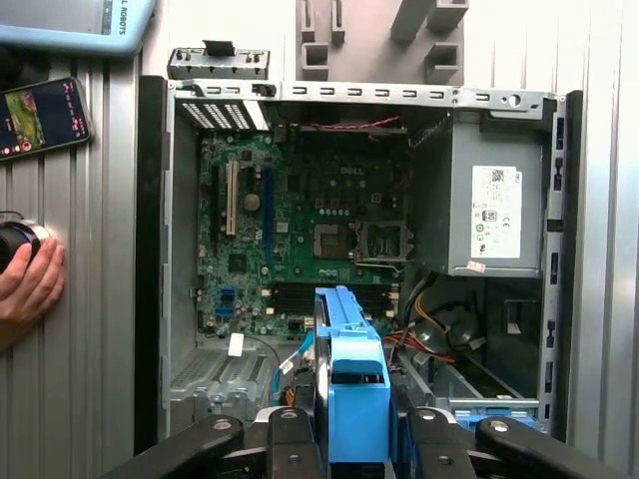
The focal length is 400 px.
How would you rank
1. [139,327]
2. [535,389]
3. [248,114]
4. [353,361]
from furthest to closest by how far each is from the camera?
[248,114] → [535,389] → [139,327] → [353,361]

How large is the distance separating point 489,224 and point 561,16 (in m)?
0.34

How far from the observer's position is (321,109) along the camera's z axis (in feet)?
1.06

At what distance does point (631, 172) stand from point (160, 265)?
21.98 inches

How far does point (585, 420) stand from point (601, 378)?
5.8 centimetres

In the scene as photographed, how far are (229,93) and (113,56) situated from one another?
24.5 cm

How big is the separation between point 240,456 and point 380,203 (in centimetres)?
39.6

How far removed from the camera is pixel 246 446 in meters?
0.10

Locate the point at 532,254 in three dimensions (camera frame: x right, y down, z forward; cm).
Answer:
(18.1, 0.9, 33.4)

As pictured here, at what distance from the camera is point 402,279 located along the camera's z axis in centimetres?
48.2

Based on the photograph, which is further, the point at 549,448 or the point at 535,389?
the point at 535,389

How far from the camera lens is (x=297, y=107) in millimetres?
327

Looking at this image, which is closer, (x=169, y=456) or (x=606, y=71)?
(x=169, y=456)

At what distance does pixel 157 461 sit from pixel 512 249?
320 millimetres

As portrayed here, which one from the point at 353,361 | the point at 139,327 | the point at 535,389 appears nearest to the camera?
the point at 353,361

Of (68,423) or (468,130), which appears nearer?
(468,130)

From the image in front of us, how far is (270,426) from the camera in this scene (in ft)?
0.35

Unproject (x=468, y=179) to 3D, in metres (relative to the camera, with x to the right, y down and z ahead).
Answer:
(0.126, -0.055, 0.332)

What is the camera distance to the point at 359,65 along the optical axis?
0.48m

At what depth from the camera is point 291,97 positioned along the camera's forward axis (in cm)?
31.3

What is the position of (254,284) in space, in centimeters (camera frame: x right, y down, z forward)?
(-7.8, 4.8, 47.3)

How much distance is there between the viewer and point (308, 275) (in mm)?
474

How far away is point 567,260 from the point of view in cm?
32.3
